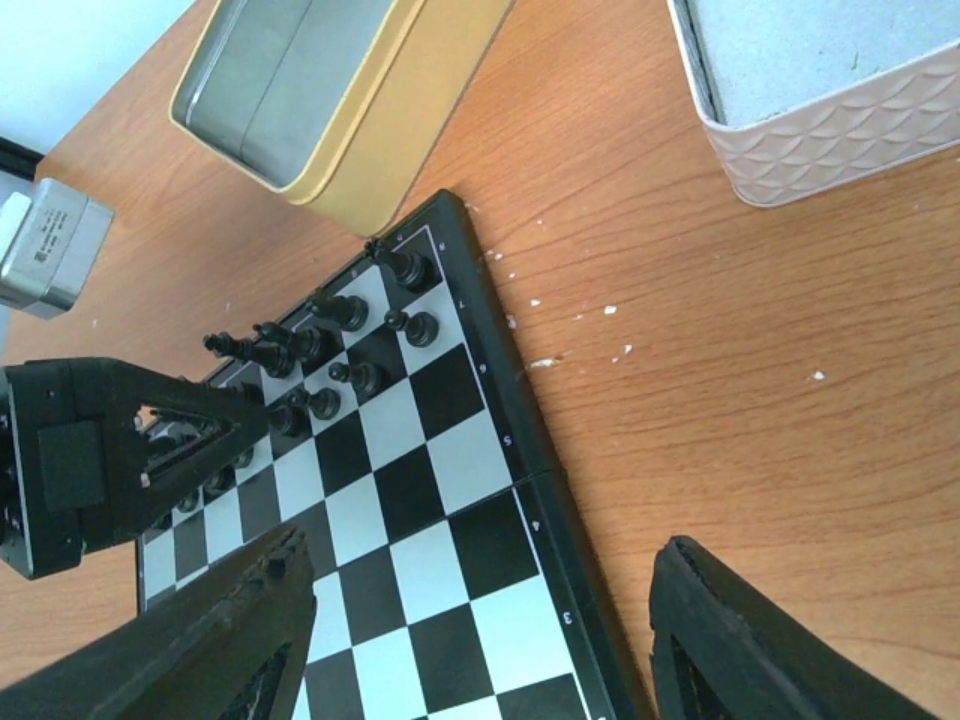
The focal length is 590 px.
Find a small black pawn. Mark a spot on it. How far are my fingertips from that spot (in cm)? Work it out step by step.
Where the fingertips would meet: at (488, 557), depth ≈ 9.6 cm
Small black pawn: at (422, 329), depth ≈ 25.0 cm
Forward = object depth - fingertip depth = 25.0 - 9.6 = 15.4 cm
Right of the fingertips ≈ -2.6 cm
Down from the fingertips ≈ -4.4 cm
Distance = sqrt(forward^2 + right^2 + down^2) = sqrt(15.4^2 + (-2.6)^2 + (-4.4)^2) = 16.2 cm
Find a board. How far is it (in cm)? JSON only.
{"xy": [465, 608], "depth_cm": 21.5}
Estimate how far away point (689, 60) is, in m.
0.178
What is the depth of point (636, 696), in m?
0.181
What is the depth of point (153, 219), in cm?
48.7
